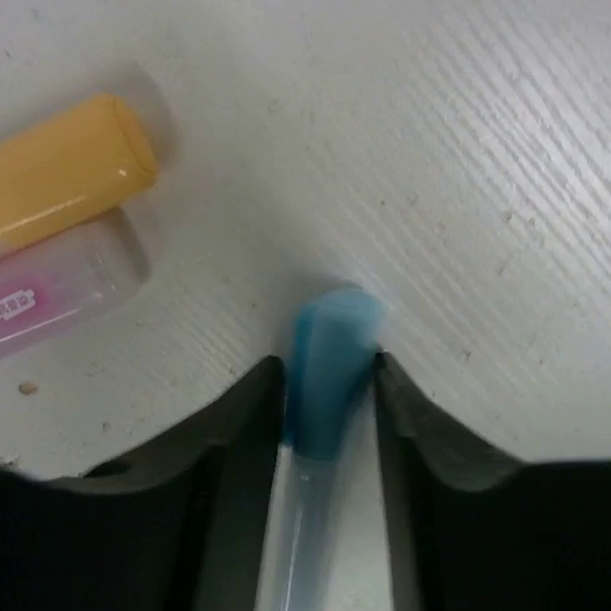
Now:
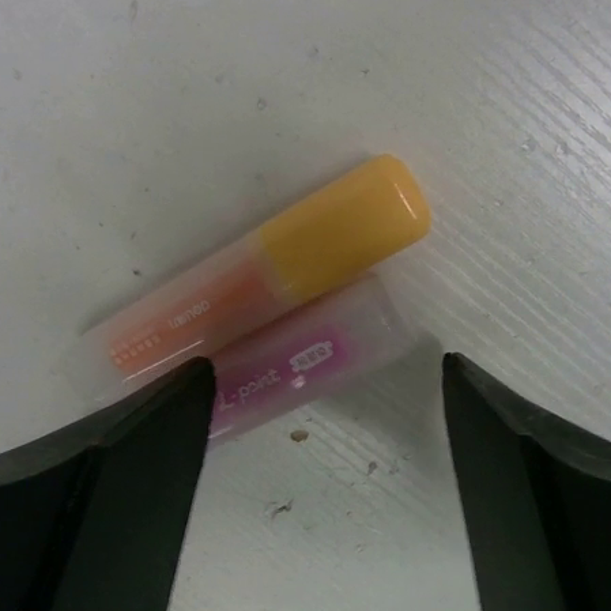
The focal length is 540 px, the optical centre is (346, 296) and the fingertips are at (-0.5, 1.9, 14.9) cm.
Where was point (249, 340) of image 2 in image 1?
out of view
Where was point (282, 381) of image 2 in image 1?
out of view
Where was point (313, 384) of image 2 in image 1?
[15, 334]
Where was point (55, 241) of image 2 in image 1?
out of view
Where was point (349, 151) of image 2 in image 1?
[84, 86]
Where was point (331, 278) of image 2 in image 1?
[34, 223]
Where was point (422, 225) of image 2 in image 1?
[133, 181]
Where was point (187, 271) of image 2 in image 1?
out of view
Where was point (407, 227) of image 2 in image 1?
[117, 179]
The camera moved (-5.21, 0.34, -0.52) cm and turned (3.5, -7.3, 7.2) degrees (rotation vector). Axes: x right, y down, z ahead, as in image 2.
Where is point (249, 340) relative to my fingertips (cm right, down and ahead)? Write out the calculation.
In image 1: out of view, so can't triangulate
Estimated depth ≈ 14.6 cm
Right of the camera = (x - centre x) · depth / focal length = (249 - 346) · 14.6 / 540 = -2.6 cm
Down from the camera = (y - centre y) · depth / focal length = (340 - 296) · 14.6 / 540 = 1.2 cm
Offset = (right, down, depth) - fingertips = (-2.6, 1.2, 14.6) - (-0.5, 1.9, 14.9) = (-2.1, -0.7, -0.3) cm
Would the fingertips close on that exact spot? maybe
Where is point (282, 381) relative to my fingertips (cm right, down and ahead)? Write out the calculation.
In image 1: out of view, so can't triangulate
Estimated depth ≈ 14.5 cm
Right of the camera = (x - centre x) · depth / focal length = (282 - 346) · 14.5 / 540 = -1.7 cm
Down from the camera = (y - centre y) · depth / focal length = (381 - 296) · 14.5 / 540 = 2.3 cm
Offset = (right, down, depth) - fingertips = (-1.7, 2.3, 14.5) - (-0.5, 1.9, 14.9) = (-1.2, 0.4, -0.4) cm
Would the fingertips close on that exact spot? yes
